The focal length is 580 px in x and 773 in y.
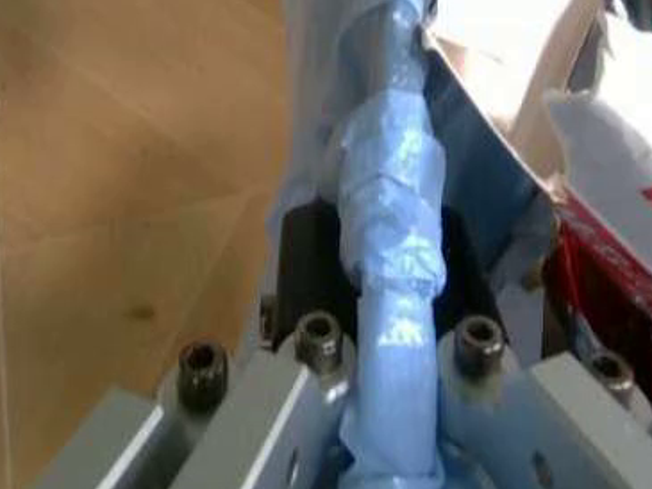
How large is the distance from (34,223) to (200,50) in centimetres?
19.1

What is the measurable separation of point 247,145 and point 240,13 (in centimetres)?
11.9

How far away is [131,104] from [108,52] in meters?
0.048

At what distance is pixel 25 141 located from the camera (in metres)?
0.470

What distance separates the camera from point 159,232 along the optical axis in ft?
1.543

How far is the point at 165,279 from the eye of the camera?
45.8cm

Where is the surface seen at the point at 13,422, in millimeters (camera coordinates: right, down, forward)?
(-216, 92, 399)

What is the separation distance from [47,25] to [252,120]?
199 mm

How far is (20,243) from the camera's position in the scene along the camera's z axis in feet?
1.449

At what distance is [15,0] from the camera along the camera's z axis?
0.514 meters

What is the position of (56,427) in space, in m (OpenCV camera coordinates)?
(-0.188, 0.095, 0.404)

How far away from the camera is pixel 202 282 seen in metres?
0.465

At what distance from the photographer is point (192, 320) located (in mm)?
452

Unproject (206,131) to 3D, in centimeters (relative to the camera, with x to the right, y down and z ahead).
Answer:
(-10.7, -7.7, 51.3)

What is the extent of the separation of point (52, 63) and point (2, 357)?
203 millimetres

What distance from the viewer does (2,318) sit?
1.379 feet

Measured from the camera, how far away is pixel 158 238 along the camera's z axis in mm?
468
